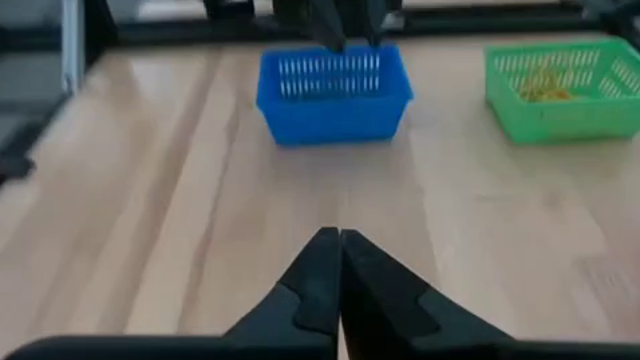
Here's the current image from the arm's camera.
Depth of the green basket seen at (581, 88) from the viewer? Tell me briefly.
Depth: 502 millimetres.
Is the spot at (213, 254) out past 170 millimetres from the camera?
yep
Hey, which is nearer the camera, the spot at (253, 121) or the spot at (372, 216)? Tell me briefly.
The spot at (372, 216) sits closer.
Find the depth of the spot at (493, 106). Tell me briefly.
491 millimetres from the camera.
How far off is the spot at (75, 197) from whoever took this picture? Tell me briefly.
415 millimetres, roughly.
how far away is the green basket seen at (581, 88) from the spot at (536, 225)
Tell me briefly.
Close to 225 millimetres.
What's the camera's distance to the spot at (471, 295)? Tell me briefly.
It's about 328 millimetres away.
